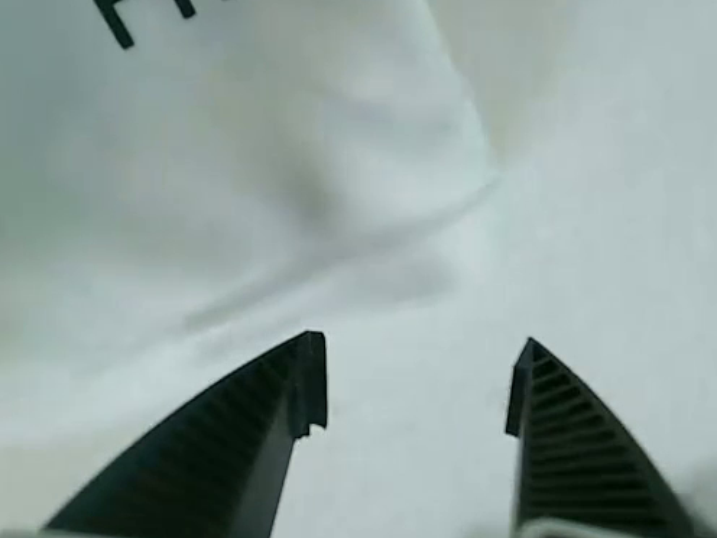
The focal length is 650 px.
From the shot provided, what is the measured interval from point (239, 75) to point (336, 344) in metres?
0.074

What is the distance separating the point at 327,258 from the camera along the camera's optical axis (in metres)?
0.167

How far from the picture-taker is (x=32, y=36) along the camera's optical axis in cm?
14.4

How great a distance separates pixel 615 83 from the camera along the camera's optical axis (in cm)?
14.7

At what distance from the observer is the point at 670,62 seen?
0.476 feet

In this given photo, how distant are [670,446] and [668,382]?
22mm

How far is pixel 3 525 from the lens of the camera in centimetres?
20.6

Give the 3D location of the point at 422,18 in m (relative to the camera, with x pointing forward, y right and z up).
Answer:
(0.142, 0.014, 0.055)

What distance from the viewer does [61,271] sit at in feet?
0.555

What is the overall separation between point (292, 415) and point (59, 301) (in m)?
0.087

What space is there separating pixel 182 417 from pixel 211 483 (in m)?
0.017

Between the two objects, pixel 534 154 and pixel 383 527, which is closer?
pixel 534 154

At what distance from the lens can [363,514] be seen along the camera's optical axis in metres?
0.202

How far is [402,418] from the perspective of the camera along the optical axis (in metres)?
0.187

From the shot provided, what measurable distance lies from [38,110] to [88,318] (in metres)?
0.055

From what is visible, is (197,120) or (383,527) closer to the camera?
(197,120)

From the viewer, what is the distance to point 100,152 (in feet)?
0.510

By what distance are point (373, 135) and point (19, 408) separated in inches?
5.02

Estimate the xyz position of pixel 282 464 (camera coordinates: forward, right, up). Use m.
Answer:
(0.114, -0.013, -0.034)

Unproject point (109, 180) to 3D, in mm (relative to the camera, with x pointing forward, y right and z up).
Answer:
(158, -60, 22)
